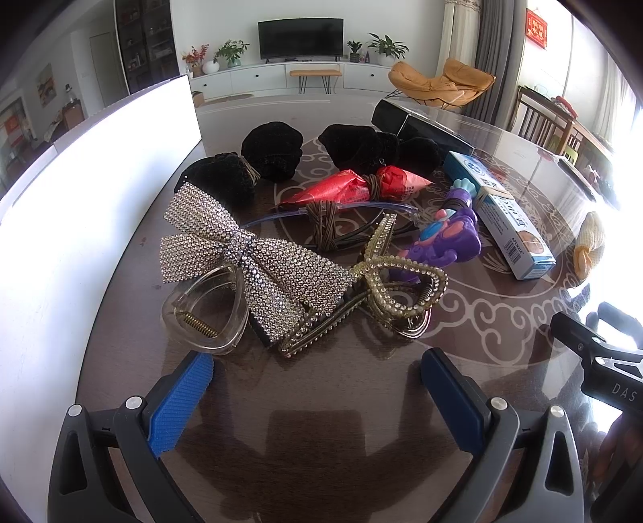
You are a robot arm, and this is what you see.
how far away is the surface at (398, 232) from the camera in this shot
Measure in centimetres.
16.3 centimetres
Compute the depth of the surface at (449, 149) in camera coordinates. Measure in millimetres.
205 millimetres
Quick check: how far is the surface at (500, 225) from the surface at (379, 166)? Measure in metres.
0.108 metres
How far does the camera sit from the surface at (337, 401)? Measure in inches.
4.1 inches
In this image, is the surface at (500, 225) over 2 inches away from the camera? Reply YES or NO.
YES
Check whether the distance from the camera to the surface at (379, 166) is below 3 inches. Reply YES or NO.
NO
